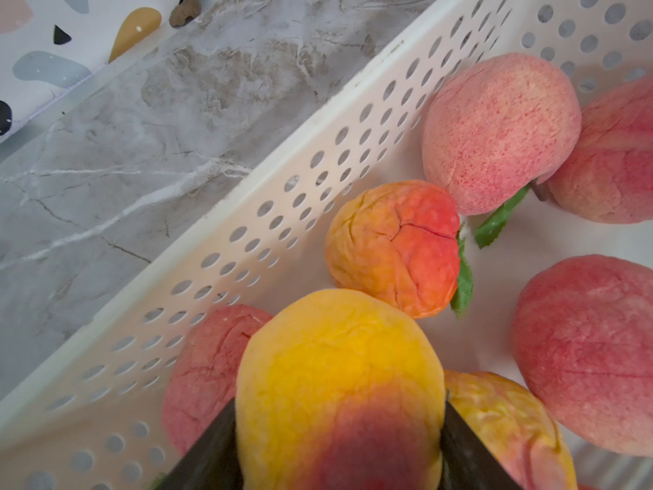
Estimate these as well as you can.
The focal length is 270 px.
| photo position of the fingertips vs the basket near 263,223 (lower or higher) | lower |
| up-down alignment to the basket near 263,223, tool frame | 4.7 centimetres up |
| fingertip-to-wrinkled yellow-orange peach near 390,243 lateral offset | 2.2 centimetres to the right |
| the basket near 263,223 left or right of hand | left |
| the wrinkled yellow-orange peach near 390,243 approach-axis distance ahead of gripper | 4.2 centimetres |
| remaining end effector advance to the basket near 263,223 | 4.5 centimetres |
